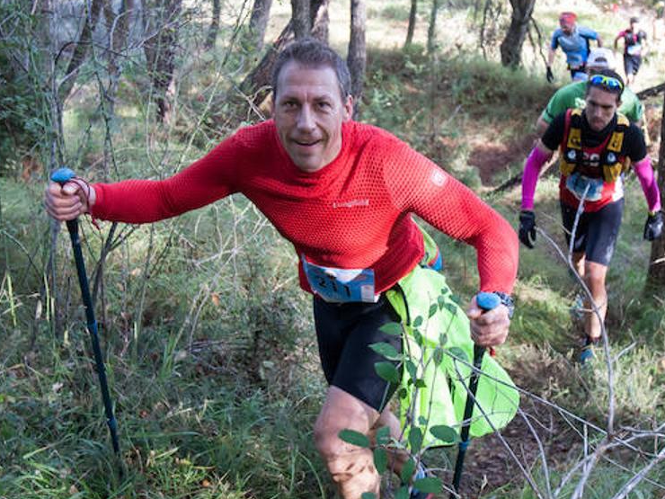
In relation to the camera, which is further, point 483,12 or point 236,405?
point 483,12

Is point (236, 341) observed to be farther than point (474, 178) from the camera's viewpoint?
No

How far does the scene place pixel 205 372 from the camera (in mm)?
4640

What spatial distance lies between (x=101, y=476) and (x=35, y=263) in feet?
5.52

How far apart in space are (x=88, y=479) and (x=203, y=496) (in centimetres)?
44

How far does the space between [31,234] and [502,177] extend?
26.5 feet

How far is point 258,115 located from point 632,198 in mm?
5901

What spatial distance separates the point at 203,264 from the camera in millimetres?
5397

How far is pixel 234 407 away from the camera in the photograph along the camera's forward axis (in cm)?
424

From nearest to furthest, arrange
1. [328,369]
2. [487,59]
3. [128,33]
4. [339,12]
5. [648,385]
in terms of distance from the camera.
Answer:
[328,369]
[128,33]
[648,385]
[487,59]
[339,12]

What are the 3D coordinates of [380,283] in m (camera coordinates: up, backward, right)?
(-0.13, -3.50, 0.18)

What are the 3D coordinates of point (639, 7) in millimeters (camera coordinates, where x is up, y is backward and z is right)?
(6622, -24650, 8411)

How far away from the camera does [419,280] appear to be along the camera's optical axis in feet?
11.6

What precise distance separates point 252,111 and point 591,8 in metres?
22.0

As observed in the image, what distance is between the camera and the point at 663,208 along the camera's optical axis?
6579mm

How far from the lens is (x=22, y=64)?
4285 millimetres

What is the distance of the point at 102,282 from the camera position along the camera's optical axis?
14.3ft

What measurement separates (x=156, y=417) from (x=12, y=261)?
75.3 inches

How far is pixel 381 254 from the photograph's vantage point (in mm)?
3482

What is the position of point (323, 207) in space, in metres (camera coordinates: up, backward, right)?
(0.15, -3.34, -0.03)

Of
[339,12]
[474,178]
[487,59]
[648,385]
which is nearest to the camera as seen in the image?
[648,385]

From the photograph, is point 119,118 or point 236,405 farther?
point 119,118

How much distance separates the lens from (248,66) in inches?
214
